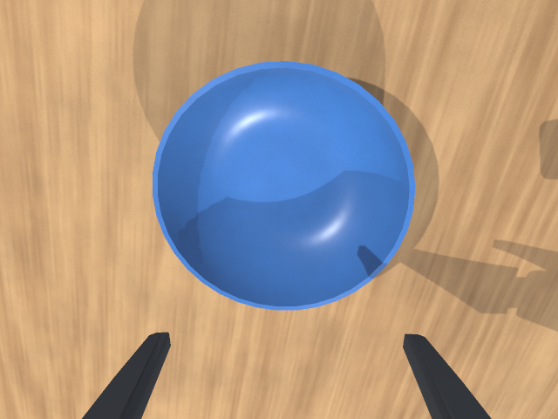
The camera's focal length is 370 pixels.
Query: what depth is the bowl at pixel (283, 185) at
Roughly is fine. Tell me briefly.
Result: Approximately 237 mm.
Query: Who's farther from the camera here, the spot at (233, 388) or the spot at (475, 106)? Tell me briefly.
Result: Probably the spot at (233, 388).
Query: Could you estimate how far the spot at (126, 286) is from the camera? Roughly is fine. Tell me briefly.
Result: About 278 mm from the camera.
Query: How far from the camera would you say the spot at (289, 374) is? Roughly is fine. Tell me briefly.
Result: The camera is 300 mm from the spot at (289, 374).
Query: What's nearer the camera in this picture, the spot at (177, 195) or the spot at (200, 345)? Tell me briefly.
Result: Should be the spot at (177, 195).
